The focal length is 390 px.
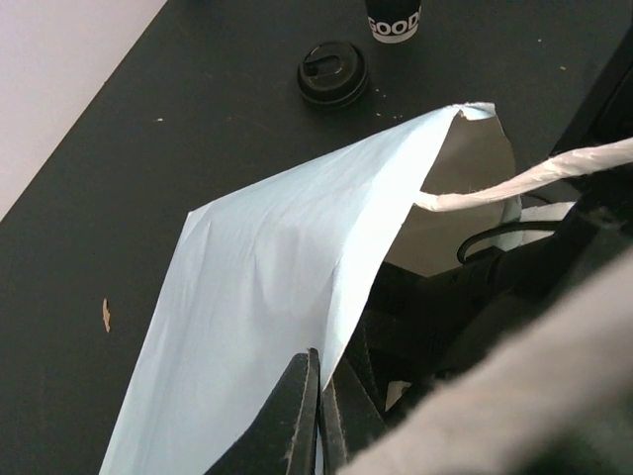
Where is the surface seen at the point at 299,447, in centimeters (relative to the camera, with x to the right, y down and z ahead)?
(-0.3, 3.0, 5.5)

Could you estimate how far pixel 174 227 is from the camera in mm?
456

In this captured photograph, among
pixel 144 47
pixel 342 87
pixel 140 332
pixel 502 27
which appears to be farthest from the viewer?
pixel 144 47

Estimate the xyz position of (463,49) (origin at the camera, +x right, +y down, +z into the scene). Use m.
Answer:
(0.183, -0.238, 0.483)

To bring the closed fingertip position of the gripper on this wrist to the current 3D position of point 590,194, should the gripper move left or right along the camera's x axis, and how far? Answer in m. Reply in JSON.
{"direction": "right", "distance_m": 0.068}

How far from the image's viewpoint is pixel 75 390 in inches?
15.25

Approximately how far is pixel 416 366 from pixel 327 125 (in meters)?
0.369

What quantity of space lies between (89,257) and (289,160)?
0.877 ft

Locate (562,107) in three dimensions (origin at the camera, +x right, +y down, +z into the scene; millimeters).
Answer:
(263, -142, 413)

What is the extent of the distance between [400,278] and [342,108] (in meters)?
0.343

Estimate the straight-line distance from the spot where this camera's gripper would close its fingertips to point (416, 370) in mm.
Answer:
82

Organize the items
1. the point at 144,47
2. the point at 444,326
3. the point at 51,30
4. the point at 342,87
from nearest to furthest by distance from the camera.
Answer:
the point at 444,326, the point at 342,87, the point at 51,30, the point at 144,47

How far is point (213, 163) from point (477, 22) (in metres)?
0.389

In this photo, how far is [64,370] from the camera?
40.1 centimetres

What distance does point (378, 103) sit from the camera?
0.473m

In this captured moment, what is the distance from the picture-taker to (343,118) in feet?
1.557

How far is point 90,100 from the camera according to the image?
63.3 cm

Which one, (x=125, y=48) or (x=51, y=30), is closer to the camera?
(x=51, y=30)

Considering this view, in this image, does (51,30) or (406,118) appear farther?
(51,30)

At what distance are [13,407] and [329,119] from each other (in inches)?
18.37

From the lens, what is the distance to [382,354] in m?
0.170

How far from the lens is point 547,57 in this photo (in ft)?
1.469

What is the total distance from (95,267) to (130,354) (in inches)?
4.99

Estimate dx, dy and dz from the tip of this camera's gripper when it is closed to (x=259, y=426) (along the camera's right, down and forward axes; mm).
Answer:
(-10, -4, -36)

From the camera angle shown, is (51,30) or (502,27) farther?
(51,30)

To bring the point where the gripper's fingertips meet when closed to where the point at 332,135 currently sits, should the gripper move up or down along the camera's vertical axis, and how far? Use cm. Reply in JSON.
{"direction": "up", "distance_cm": 15.9}

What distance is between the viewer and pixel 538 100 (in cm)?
42.3
